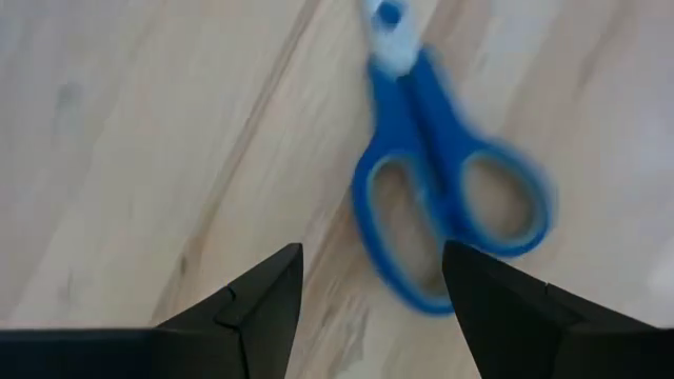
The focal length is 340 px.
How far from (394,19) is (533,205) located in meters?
0.095

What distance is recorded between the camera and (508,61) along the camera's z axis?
139 mm

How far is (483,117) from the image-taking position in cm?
14.0

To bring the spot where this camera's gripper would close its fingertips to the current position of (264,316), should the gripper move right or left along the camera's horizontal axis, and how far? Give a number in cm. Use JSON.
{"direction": "left", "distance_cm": 2.5}

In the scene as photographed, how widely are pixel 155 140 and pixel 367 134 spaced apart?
0.082 metres

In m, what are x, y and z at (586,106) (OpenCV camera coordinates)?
(0.105, -0.037, 0.143)

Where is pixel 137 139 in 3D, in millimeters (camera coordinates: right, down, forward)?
(-77, -20, 129)

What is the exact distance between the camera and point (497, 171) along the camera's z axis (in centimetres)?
14.2

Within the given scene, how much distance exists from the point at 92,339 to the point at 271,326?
0.138 feet

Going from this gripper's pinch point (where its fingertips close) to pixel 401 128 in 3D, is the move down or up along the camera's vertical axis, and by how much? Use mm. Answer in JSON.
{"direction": "up", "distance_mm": 43}

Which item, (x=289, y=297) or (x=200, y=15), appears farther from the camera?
(x=200, y=15)

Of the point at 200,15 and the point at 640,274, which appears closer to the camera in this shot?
the point at 200,15

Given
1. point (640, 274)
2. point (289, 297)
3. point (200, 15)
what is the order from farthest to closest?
point (640, 274) > point (200, 15) > point (289, 297)

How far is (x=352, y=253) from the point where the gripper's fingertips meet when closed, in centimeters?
3.1

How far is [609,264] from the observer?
150mm

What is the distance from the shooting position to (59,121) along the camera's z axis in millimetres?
126

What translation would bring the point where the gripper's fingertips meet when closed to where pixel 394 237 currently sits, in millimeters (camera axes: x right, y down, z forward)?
(12, -1, 31)

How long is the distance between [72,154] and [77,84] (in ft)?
0.085

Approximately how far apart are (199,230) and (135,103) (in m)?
0.054

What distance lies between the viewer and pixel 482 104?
139mm

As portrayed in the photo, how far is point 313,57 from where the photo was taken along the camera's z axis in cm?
13.2

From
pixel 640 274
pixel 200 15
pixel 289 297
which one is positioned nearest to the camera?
pixel 289 297

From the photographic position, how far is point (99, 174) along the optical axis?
0.129m

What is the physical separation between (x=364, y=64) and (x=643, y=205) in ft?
0.452

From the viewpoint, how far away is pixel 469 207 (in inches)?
5.24

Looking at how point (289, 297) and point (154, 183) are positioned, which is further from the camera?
point (154, 183)

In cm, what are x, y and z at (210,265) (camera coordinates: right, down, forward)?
(-5.2, 2.9, 13.5)
